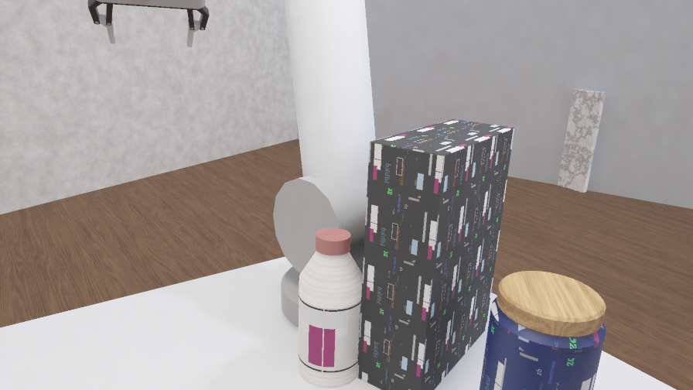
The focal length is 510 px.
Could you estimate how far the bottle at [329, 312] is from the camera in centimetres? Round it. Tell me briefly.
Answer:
Estimated at 43cm.
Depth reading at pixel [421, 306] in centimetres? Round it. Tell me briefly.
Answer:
Somewhere near 40cm.
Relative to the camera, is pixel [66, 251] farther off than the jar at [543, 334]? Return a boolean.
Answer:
true
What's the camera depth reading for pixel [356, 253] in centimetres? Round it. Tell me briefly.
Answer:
It's roughly 50cm from the lens.
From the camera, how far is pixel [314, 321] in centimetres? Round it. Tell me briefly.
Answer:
About 43cm.
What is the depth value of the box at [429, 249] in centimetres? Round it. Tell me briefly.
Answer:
Looks like 39cm.
